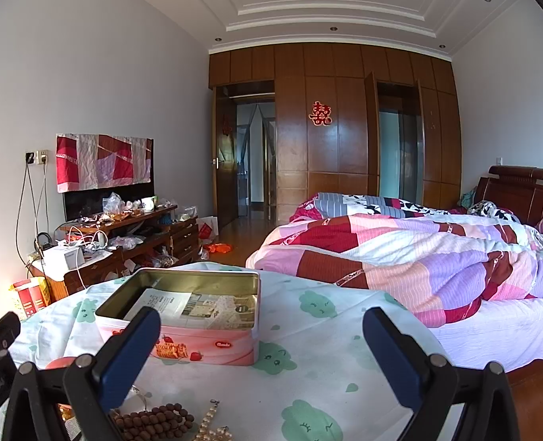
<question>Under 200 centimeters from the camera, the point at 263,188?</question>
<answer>no</answer>
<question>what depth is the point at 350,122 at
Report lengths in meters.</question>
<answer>approximately 2.831 meters</answer>
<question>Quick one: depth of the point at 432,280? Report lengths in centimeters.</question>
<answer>approximately 49.9 centimeters</answer>
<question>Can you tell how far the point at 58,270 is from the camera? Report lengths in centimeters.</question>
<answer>approximately 81.7 centimeters</answer>
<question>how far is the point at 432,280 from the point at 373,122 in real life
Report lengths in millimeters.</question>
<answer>approximately 2641 millimeters</answer>
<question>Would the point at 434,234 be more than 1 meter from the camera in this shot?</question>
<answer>no</answer>
